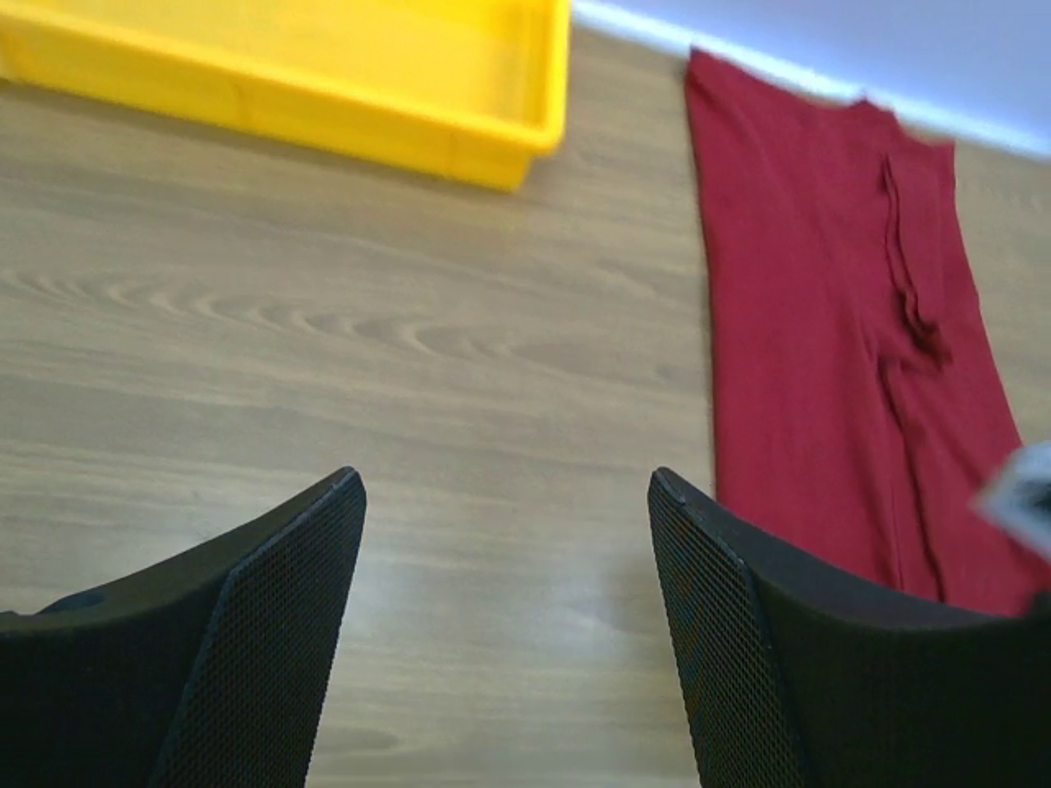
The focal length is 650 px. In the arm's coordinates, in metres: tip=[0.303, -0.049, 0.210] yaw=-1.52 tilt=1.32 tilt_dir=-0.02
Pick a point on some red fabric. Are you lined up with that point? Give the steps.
Red fabric: at (862, 417)
Spot straight below the gripper: (417, 598)
Gap right in the image ≈ 0.285 m
Gap up in the image ≈ 0.125 m
Image right, in the arm's axes = (cos(yaw), sin(yaw)) = (cos(-1.52), sin(-1.52)) = (0.051, -0.999)
Image up, in the arm's axes = (-sin(yaw), cos(yaw)) = (0.999, 0.051)
Move = gap right * image right + gap up * image up = 0.285 * (0.051, -0.999) + 0.125 * (0.999, 0.051) = (0.139, -0.278) m
Goal = tip + move = (0.303, -0.049) + (0.139, -0.278) = (0.442, -0.327) m
Length of the move = sqrt(0.139^2 + (-0.278)^2) = 0.311 m
Lined up (within 0.02 m)? 0.311 >= 0.02, so no
